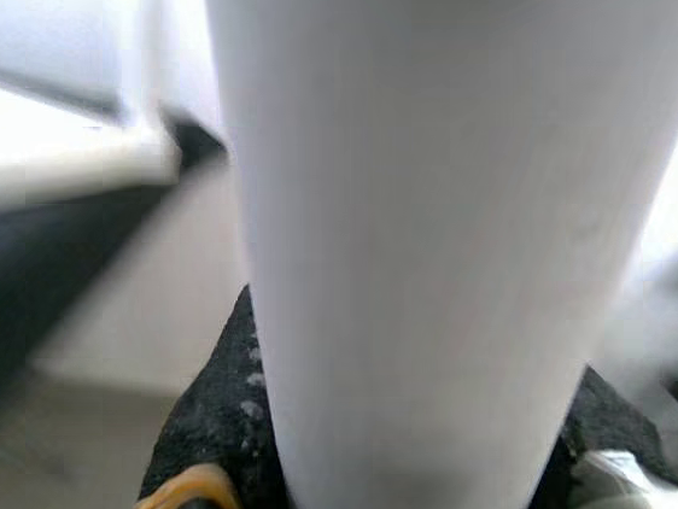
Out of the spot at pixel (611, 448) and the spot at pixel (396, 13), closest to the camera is the spot at pixel (396, 13).
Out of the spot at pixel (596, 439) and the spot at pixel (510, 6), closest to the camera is the spot at pixel (510, 6).
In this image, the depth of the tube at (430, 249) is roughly 4.8 cm.
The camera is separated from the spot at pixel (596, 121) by 4.5 cm.
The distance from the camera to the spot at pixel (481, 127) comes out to 4.4 cm.
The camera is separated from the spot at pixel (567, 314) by 5.5 cm.
